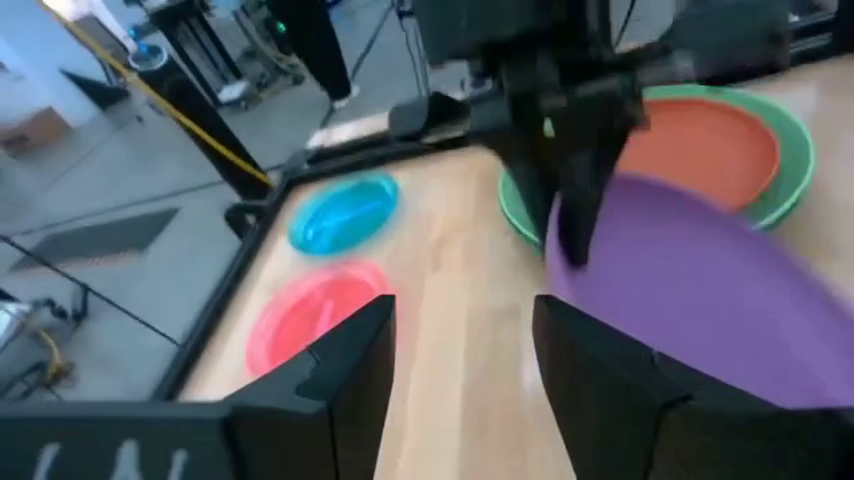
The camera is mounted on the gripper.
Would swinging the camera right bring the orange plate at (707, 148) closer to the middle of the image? yes
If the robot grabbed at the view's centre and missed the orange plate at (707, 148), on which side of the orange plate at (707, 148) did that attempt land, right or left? left
